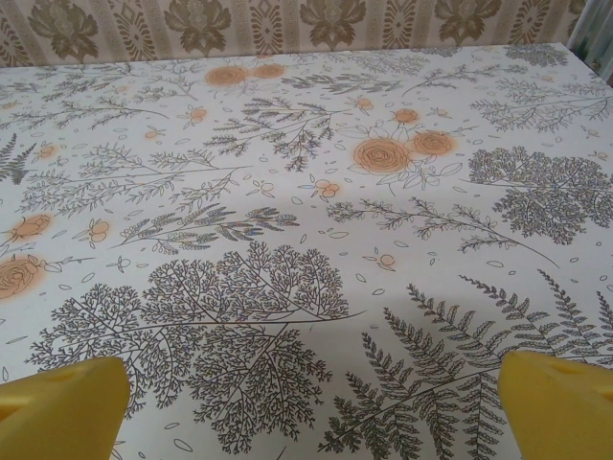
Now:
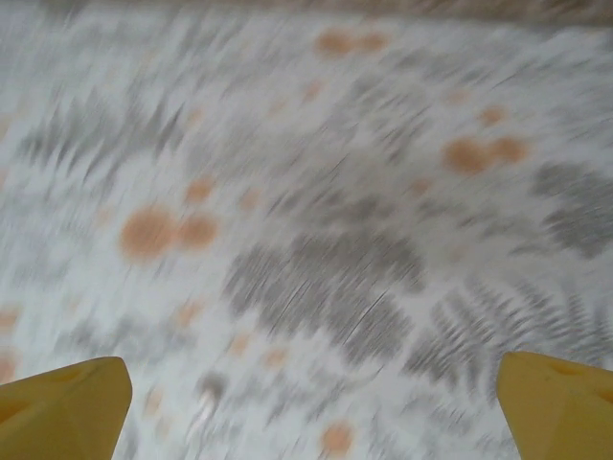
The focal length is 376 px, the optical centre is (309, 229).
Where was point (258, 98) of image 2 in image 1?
[131, 129]
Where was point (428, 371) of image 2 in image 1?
[364, 443]
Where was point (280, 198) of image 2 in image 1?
[141, 225]
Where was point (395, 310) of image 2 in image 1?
[302, 349]
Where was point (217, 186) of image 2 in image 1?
[58, 221]
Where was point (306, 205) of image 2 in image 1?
[175, 228]
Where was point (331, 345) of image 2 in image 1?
[198, 422]
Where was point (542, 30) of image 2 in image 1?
[441, 49]
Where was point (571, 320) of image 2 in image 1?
[568, 325]
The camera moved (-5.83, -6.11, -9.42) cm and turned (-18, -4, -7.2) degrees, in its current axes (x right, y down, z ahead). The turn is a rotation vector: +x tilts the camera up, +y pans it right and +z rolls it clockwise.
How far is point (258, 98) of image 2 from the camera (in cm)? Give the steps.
Match in image 1: (131, 129)
Lens distortion: small
Without the rotation = (131, 129) rotated by (18, 4, 7.2) degrees = (161, -32)
Parallax in y = -32 - 98 = -130 px
Pixels from centre = -32 - 229 = -261 px
Depth = (focal length * move down - pixels from centre * move ahead) / parallax = (376 * (-6.11) - (-261) * (-9.42)) / (-130) = (-2297.36 - 2458.62) / (-130) = -4755.98 / (-130) = 36.6 cm
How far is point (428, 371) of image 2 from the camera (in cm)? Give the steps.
Match in image 1: (364, 443)
Lens distortion: small
Without the rotation = (364, 443) rotated by (18, 4, 7.2) degrees = (366, 314)
Parallax in x = 366 - 428 = -62 px
Pixels from centre = 366 - 309 = 57 px
Depth = (focal length * move right - pixels from centre * move ahead) / parallax = (376 * (-5.83) - 57 * (-9.42)) / (-62) = (-2192.08 - (-536.94)) / (-62) = -1655.14 / (-62) = 26.7 cm
